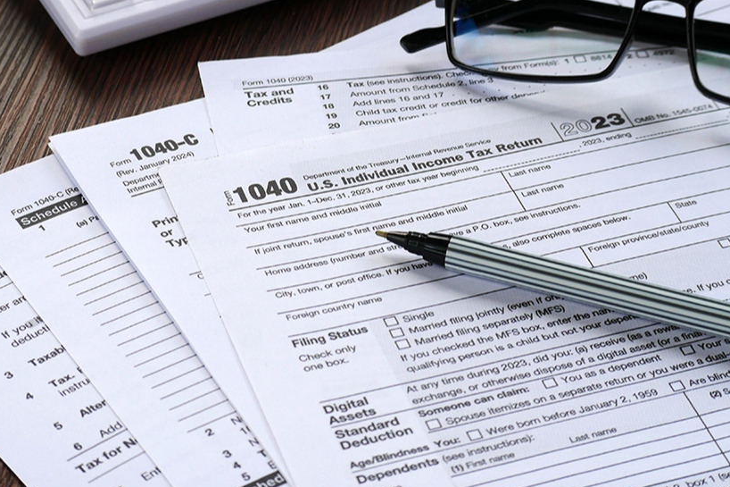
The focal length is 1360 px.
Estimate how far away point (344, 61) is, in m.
0.39
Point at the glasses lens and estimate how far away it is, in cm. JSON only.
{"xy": [539, 21], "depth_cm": 39.9}
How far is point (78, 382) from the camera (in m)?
0.32
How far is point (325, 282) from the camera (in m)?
0.33
